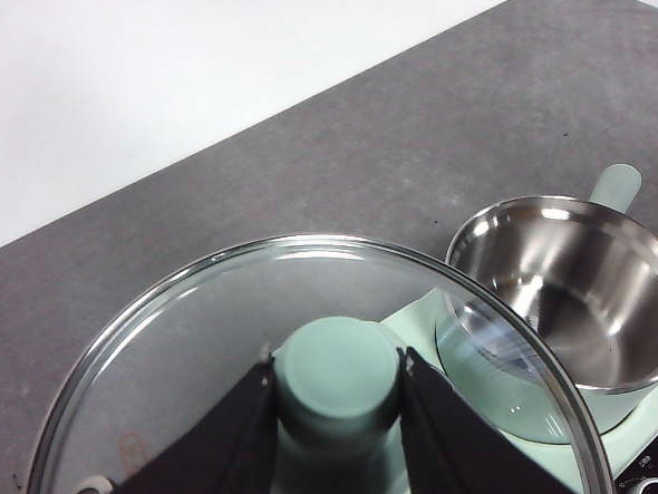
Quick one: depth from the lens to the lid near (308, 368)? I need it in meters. The lid near (308, 368) sits about 0.109 m away.
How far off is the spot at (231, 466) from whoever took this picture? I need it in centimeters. It's roughly 7.9 cm from the lens.
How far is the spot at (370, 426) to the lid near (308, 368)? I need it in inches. Around 0.7 in.
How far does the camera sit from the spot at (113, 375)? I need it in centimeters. Around 15.4 cm.
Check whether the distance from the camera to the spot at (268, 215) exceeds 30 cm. Yes.
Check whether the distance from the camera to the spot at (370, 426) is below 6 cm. No.
